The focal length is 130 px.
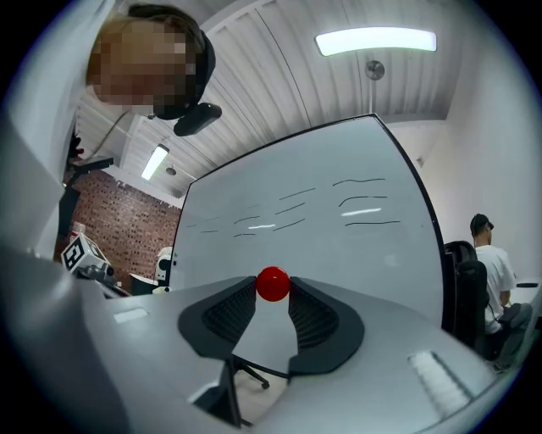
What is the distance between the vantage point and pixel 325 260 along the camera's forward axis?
308 mm

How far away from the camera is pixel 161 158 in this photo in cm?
158.5

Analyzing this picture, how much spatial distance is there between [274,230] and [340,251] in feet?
0.672

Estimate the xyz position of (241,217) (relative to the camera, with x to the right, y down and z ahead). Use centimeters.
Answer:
(-12.1, 0.9, 49.9)

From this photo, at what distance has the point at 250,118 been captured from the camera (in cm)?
152.4

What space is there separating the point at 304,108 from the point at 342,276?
6.250ft

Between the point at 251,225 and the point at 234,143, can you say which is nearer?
the point at 251,225

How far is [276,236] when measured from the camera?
1.312 feet

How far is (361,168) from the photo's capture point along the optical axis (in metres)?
0.343

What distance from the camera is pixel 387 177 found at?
0.294 m

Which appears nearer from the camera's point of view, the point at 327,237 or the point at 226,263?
the point at 327,237

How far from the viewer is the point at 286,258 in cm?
35.7

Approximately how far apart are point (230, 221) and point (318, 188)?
1.198 feet

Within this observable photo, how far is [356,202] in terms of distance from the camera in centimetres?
32.0

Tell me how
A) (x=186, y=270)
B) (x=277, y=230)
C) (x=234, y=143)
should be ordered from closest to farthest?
1. (x=277, y=230)
2. (x=186, y=270)
3. (x=234, y=143)

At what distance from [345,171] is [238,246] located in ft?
1.470

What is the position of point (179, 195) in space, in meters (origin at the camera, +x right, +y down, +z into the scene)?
(-2.837, -0.611, 3.407)
